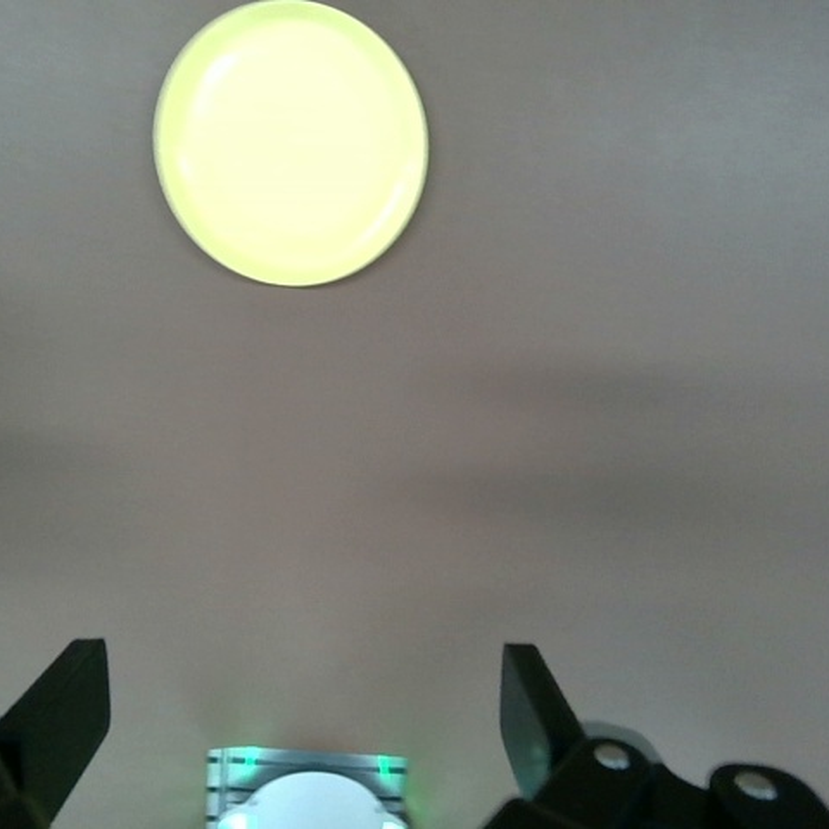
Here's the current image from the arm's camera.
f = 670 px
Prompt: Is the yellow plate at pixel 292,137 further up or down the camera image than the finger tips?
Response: up

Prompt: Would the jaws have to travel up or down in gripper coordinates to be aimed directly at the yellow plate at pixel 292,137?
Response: up

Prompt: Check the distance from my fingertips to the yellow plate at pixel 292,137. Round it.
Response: 40cm

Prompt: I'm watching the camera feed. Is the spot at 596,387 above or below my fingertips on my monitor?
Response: above

